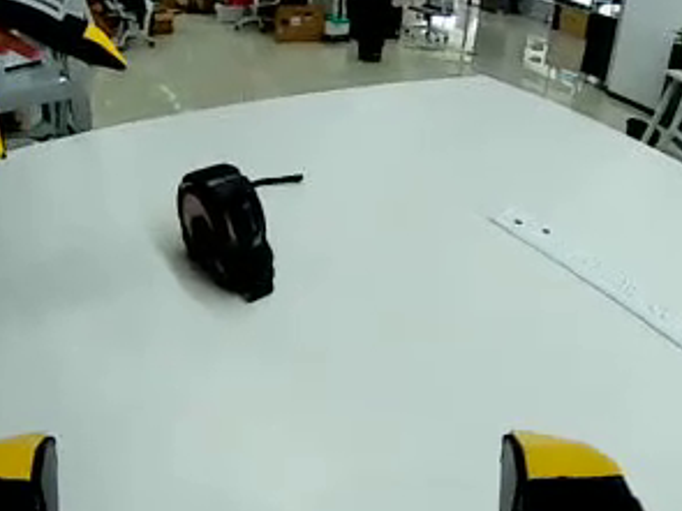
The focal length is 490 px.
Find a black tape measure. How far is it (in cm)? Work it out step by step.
Location: (220, 216)
Endpoints: (214, 278), (242, 176)
Span in the image = √((242 − 214)² + (278 − 176)²) = 106 px
Real span ≈ 8.4 cm
Depth = focal length × real span / span in the image = 490 × 8.4 / 106 = 38.8 cm
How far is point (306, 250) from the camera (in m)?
0.436
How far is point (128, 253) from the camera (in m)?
0.418
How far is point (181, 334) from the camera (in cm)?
33.9
